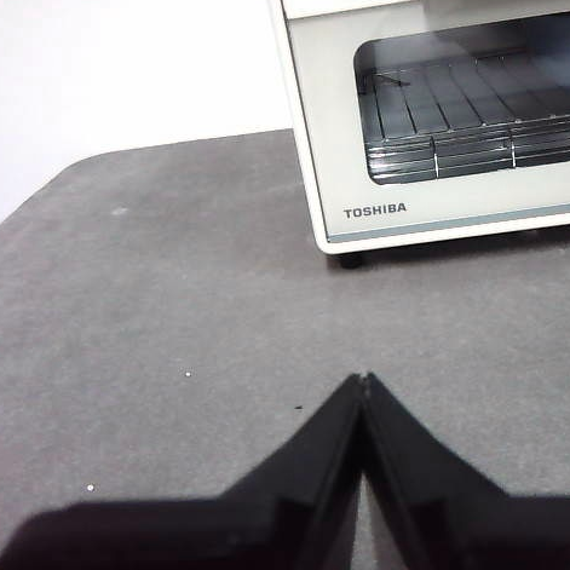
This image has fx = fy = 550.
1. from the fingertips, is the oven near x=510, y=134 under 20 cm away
no
